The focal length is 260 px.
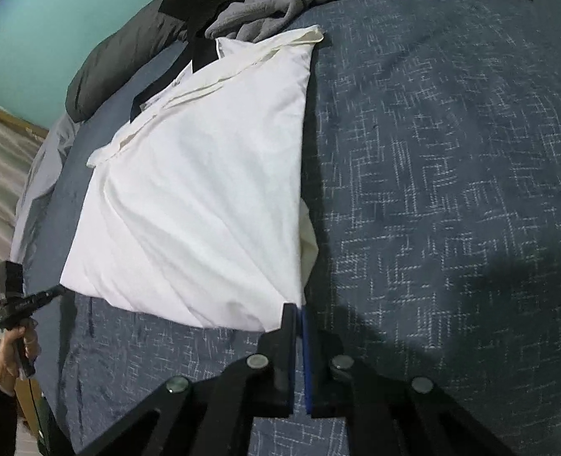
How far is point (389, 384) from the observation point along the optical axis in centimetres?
6.4

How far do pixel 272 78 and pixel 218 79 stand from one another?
0.093 metres

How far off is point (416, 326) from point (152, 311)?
202 mm

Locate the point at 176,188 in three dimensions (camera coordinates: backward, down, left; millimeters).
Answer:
(-215, -36, 92)

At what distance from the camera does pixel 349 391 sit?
63mm

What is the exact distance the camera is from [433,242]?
11.0cm

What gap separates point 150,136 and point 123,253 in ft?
0.521

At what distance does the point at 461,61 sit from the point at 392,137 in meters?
0.105

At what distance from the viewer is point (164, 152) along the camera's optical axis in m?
0.254

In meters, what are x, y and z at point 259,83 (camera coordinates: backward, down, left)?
(-0.216, -0.137, 0.022)

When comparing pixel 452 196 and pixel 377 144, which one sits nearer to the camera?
pixel 452 196

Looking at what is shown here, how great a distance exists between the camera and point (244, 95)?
0.729ft

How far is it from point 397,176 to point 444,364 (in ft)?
0.335

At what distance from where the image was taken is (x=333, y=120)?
171mm

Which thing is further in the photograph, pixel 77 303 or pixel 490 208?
pixel 77 303

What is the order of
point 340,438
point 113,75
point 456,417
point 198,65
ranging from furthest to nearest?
point 113,75
point 198,65
point 340,438
point 456,417

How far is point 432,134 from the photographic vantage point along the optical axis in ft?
0.424

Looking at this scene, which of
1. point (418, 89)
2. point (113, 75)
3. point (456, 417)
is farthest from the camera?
point (113, 75)

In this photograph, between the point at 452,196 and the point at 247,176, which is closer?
the point at 452,196

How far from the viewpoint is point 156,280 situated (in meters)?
0.196

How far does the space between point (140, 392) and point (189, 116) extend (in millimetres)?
296

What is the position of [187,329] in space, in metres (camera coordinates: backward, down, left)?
(-0.175, 0.076, 0.072)

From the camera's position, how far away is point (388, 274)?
0.117m
